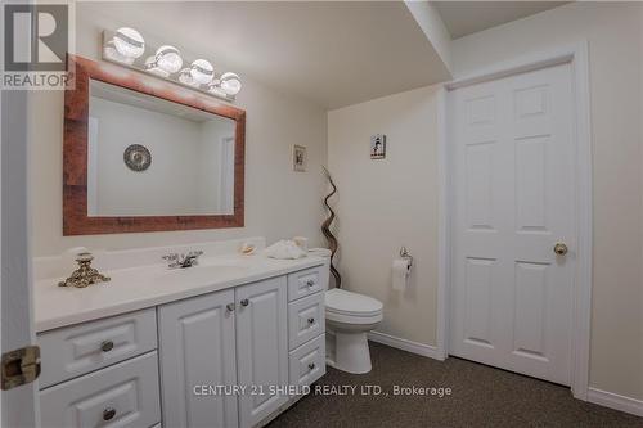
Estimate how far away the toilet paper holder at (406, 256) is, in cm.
242.4
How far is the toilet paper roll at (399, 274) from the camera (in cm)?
234.2
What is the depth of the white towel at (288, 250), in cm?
192.1
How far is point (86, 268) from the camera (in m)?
1.25
